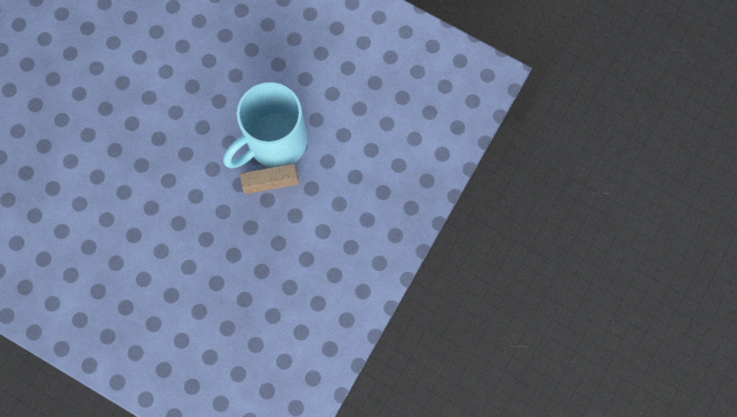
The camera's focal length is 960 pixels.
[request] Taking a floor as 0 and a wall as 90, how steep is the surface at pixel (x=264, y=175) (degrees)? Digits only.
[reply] 0
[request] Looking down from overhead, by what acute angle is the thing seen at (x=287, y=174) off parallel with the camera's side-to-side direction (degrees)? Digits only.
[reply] 11
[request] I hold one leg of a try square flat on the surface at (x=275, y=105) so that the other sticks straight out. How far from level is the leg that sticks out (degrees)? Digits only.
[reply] 0
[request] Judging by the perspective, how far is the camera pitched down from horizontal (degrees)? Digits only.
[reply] 78
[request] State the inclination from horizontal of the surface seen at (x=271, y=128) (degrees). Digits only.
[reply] 0
